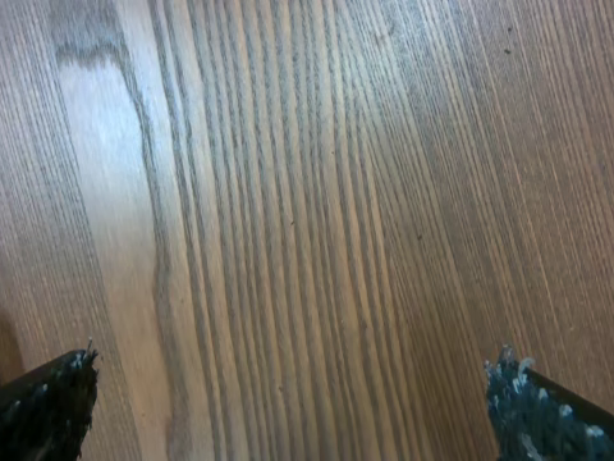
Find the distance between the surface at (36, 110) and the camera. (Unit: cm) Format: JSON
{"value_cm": 22.3}
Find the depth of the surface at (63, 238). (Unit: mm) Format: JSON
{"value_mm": 223}
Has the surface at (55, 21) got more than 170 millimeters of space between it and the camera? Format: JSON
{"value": true}
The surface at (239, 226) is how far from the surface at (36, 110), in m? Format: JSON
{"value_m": 0.133}
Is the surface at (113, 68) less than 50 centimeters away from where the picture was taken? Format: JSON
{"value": true}
